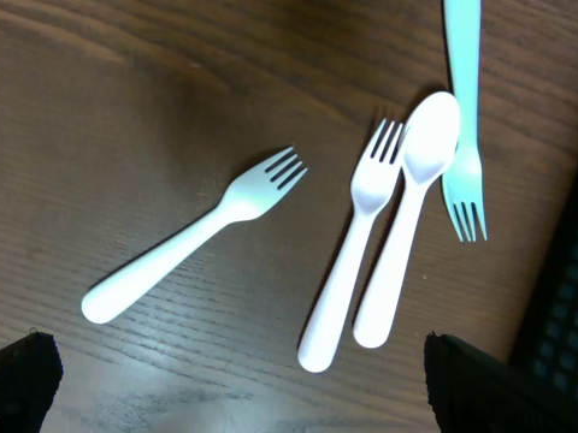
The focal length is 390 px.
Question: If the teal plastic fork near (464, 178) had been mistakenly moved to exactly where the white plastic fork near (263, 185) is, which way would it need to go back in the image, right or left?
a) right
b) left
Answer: a

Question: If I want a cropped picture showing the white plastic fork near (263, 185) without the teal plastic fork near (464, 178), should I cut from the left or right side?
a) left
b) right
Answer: b

